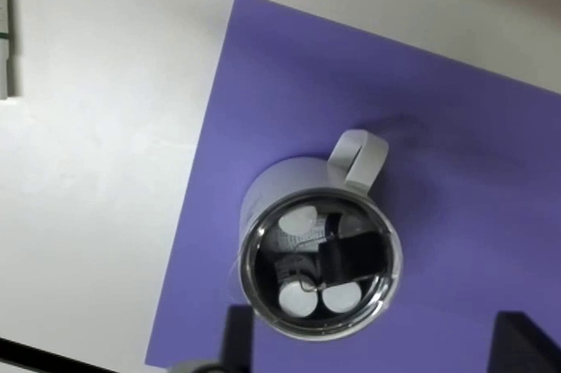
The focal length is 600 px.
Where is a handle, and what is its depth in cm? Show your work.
Position in the image: (367, 154)
Edge pixels: (345, 183), (370, 133)
Size in the image = √((370 - 345)² + (183 - 133)²) = 56 px
True size ≈ 2.9 cm
Depth = focal length · true size / size in the image = 600 · 2.9 / 56 = 31.1 cm
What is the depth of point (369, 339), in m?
0.433
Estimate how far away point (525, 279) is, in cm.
42.1
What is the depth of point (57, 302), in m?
0.417
